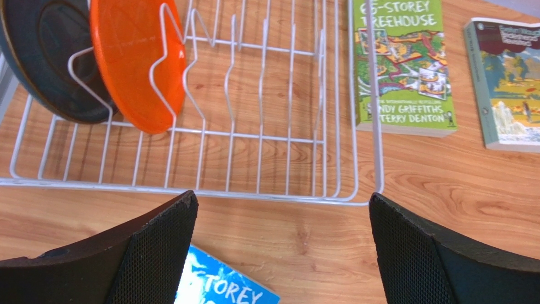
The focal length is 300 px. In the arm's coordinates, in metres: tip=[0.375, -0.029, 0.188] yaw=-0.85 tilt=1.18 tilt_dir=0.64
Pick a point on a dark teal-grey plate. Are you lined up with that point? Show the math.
Dark teal-grey plate: pixel (42, 57)
Going straight down, the gripper lands at: (250, 228)
Gap right in the picture ≈ -0.171 m
Gap up in the picture ≈ 0.113 m
Picture right, in the arm's axes = (cos(yaw), sin(yaw)) = (cos(-0.85), sin(-0.85)) = (0.660, -0.751)
Picture up, in the arm's axes = (-sin(yaw), cos(yaw)) = (0.751, 0.660)
Move = gap right × picture right + gap up × picture up = -0.171 × (0.660, -0.751) + 0.113 × (0.751, 0.660) = (-0.028, 0.203) m
Target = tip + move = (0.375, -0.029) + (-0.028, 0.203) = (0.347, 0.174) m
Length of the move = √((-0.028)² + 0.203²) = 0.205 m
Lined up (within 0.02 m)? 0.205 ≥ 0.02, so no
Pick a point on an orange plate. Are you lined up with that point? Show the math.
Orange plate: pixel (135, 61)
Going straight down, the gripper lands at: (250, 228)
Gap right in the picture ≈ -0.109 m
Gap up in the picture ≈ 0.124 m
Picture right, in the arm's axes = (cos(yaw), sin(yaw)) = (cos(-0.85), sin(-0.85)) = (0.660, -0.751)
Picture up, in the arm's axes = (-sin(yaw), cos(yaw)) = (0.751, 0.660)
Move = gap right × picture right + gap up × picture up = -0.109 × (0.660, -0.751) + 0.124 × (0.751, 0.660) = (0.021, 0.164) m
Target = tip + move = (0.375, -0.029) + (0.021, 0.164) = (0.396, 0.135) m
Length of the move = √(0.021² + 0.164²) = 0.165 m
Lined up (within 0.02 m)? 0.165 ≥ 0.02, so no
